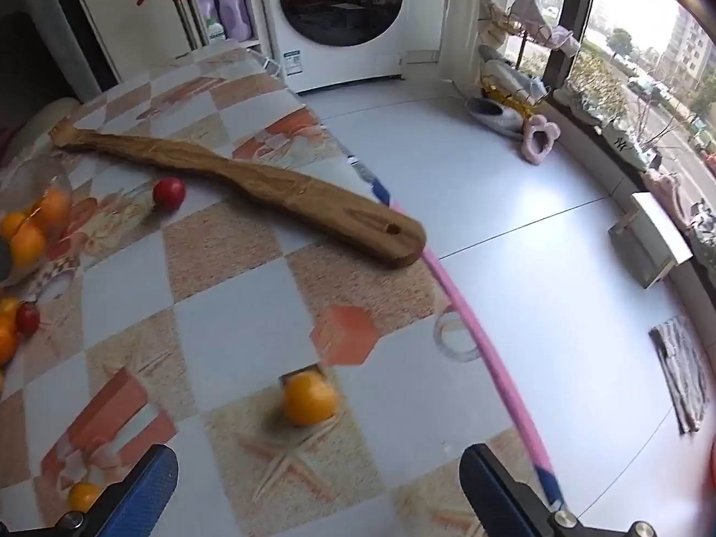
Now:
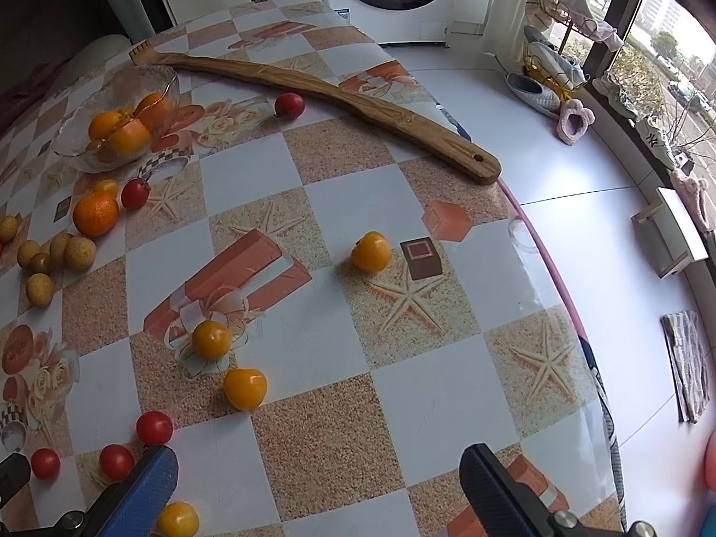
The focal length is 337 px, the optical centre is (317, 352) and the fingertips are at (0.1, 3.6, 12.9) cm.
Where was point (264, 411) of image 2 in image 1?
out of view
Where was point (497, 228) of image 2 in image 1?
[417, 332]
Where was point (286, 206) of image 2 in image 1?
[154, 335]
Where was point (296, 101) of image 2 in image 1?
[174, 188]
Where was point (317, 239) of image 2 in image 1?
[183, 379]
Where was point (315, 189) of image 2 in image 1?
[185, 309]
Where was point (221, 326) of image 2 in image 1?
[93, 488]
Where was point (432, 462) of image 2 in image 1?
out of view
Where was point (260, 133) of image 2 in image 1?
[141, 233]
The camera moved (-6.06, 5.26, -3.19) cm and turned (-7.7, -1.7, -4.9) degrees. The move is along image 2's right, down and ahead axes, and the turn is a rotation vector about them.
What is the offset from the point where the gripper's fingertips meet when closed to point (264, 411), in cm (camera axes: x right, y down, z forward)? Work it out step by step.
Match in image 1: out of view, so can't triangulate
Depth ~ 17.0 cm
Right of the camera = (x - centre x) * depth / focal length = (264 - 317) * 17.0 / 337 = -2.7 cm
Down from the camera = (y - centre y) * depth / focal length = (411 - 352) * 17.0 / 337 = 3.0 cm
From the fingertips = (right, down, depth) - fingertips = (-2.7, 3.0, 17.0) - (0.1, 3.6, 12.9) = (-2.8, -0.6, 4.1) cm
If I closed now, would that point be between the fingertips? no
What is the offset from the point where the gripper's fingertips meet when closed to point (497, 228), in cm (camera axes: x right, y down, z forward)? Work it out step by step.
Match in image 1: (417, 332)
Lens distortion: too large to triangulate
Depth ~ 17.8 cm
Right of the camera ~ 11.3 cm
Down from the camera ~ -7.8 cm
From the fingertips = (right, down, depth) - fingertips = (11.3, -7.8, 17.8) - (0.1, 3.6, 12.9) = (11.2, -11.4, 4.9) cm
If I closed now, would that point be between the fingertips? no
